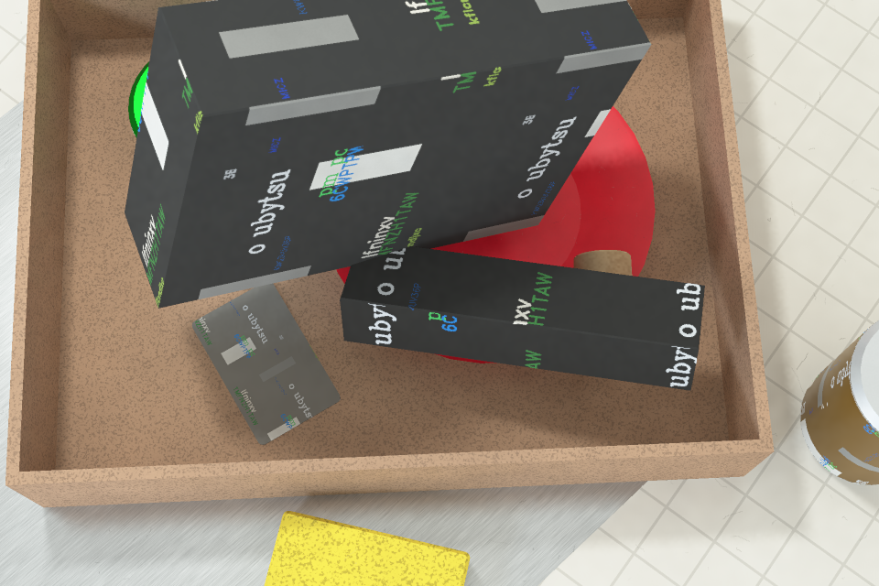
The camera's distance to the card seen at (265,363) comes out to 0.82 meters.
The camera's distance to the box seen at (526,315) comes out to 0.73 meters.
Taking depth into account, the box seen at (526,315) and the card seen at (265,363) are 0.17 meters apart.
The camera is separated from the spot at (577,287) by 0.75 meters.
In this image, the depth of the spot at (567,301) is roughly 0.74 meters.
